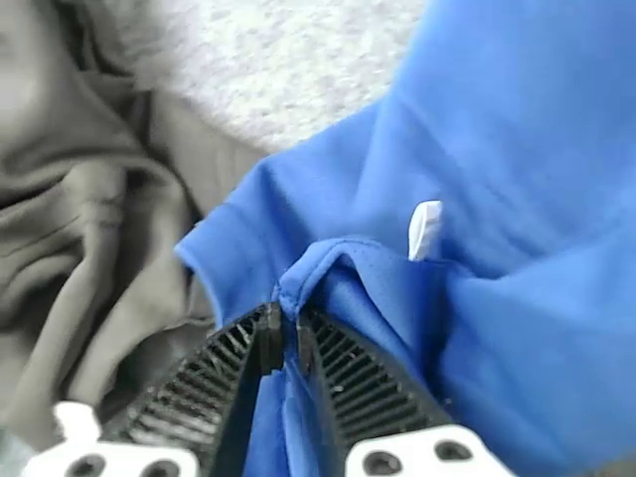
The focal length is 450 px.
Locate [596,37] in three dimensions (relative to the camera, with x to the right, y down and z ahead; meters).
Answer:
(0.071, -0.048, 0.111)

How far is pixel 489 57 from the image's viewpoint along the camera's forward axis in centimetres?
11.9

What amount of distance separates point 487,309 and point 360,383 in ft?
0.125

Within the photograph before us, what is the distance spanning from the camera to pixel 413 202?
120 millimetres

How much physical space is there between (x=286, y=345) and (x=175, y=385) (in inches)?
1.32

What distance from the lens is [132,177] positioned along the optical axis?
13.9 centimetres

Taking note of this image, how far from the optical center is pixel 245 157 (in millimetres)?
139

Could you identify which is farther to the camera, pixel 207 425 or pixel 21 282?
pixel 21 282

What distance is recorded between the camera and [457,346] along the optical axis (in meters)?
0.112

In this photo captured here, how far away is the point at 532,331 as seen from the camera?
102 millimetres

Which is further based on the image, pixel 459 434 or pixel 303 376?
pixel 303 376

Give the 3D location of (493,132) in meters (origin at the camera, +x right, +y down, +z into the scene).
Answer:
(0.048, -0.026, 0.117)

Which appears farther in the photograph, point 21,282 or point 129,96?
point 129,96

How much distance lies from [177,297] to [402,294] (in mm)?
64

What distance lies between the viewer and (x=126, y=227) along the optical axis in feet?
0.441

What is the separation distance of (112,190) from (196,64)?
0.059m

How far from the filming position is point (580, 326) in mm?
97

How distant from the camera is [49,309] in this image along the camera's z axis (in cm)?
13.0

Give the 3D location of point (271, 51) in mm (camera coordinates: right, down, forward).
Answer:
(-12, -61, 152)

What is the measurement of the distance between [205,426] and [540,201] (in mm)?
93

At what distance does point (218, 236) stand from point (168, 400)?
46 millimetres

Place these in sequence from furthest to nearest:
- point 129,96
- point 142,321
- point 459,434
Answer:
point 129,96
point 142,321
point 459,434

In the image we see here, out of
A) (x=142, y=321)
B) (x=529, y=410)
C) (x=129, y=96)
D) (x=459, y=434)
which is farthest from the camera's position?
(x=129, y=96)
